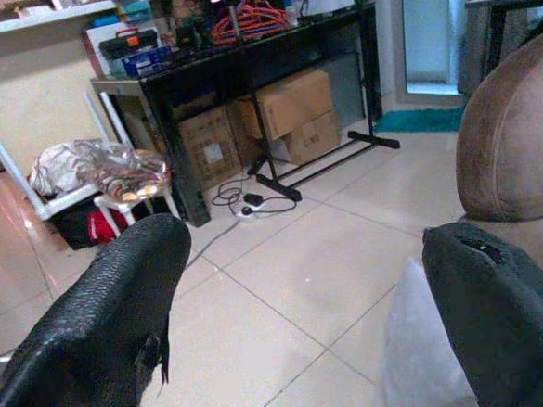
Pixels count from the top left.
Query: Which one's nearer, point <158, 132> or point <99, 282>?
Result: Point <99, 282>.
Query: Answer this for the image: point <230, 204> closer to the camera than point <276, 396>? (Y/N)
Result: N.
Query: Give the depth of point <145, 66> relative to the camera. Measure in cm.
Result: Approx. 171.4 centimeters.
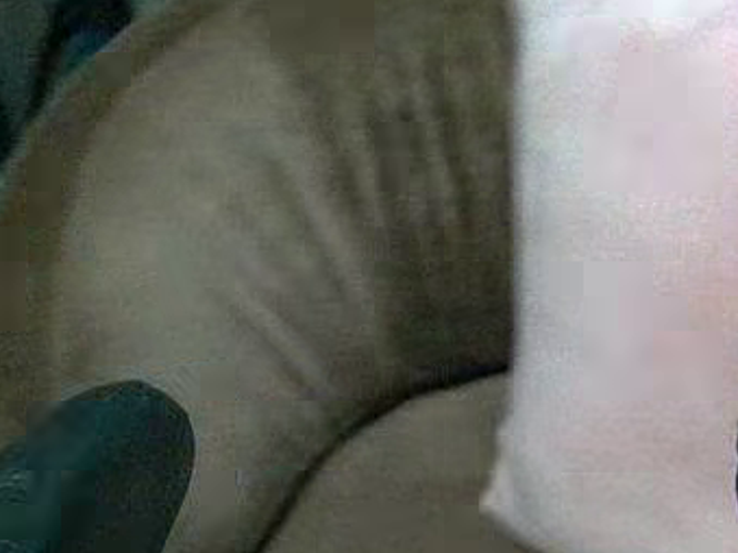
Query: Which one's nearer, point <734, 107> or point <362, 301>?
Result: Point <734, 107>.
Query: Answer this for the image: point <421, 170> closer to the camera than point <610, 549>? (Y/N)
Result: N.
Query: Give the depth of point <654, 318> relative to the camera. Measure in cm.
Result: Approx. 45.6 centimeters.
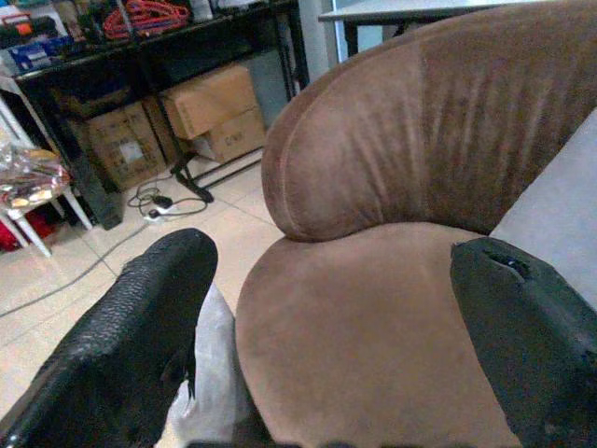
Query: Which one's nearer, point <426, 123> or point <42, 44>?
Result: Point <426, 123>.
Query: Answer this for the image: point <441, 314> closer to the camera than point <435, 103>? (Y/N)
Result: Y.
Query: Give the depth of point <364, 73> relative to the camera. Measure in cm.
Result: Approx. 71.0 centimeters.
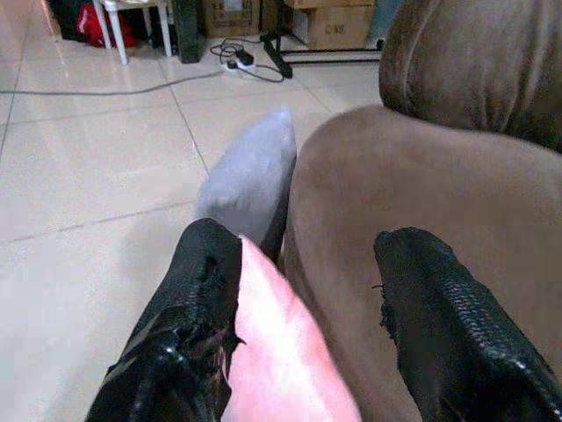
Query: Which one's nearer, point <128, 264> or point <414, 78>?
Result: Point <414, 78>.
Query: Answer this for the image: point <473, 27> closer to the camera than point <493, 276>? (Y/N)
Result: N.
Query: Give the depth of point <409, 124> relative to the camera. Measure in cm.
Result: Approx. 57.6 centimeters.
